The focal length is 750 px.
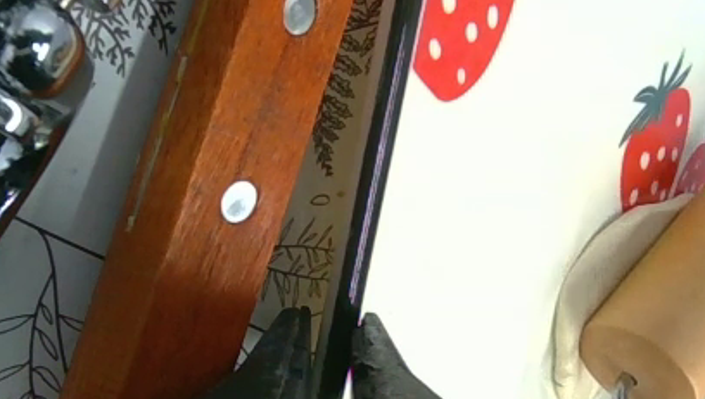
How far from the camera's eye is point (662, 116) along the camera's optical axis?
24.9cm

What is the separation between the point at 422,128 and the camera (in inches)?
6.40

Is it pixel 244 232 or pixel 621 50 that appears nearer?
pixel 244 232

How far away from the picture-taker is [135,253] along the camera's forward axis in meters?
0.110

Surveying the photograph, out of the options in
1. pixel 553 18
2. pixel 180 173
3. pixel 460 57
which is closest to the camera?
pixel 180 173

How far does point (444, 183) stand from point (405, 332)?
38 mm

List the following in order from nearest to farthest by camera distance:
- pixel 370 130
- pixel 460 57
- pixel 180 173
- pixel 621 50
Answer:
1. pixel 180 173
2. pixel 370 130
3. pixel 460 57
4. pixel 621 50

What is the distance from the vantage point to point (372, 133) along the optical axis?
0.131 metres

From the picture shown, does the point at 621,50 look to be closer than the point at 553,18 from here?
No

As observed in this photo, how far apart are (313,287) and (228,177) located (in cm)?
3.5

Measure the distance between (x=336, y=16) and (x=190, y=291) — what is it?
0.160 ft

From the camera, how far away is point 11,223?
0.343 feet

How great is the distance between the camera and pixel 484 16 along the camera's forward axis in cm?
16.6

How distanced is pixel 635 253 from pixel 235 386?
0.640ft

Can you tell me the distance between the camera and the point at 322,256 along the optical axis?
0.136 m

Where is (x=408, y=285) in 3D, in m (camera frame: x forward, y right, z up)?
(0.178, 0.013, -0.021)

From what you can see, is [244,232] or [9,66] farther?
[244,232]

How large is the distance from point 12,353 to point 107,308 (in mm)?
16

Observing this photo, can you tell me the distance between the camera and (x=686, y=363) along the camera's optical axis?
0.233m

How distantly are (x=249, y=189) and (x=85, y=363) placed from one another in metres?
0.037

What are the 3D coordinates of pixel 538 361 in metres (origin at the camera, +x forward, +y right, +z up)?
(0.240, 0.060, -0.053)

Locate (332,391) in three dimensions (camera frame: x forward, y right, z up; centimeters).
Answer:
(13.4, -0.4, -3.5)

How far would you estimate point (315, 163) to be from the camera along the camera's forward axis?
0.450ft
